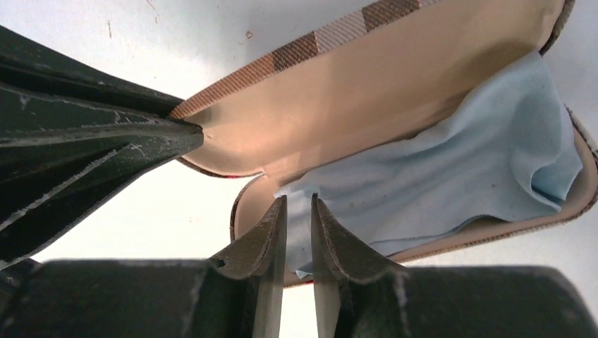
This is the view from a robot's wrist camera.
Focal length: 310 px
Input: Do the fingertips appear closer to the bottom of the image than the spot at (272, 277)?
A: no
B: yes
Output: A
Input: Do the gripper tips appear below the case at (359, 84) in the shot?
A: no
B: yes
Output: B
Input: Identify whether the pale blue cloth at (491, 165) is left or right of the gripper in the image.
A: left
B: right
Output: B
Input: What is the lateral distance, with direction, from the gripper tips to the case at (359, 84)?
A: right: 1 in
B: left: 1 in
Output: A
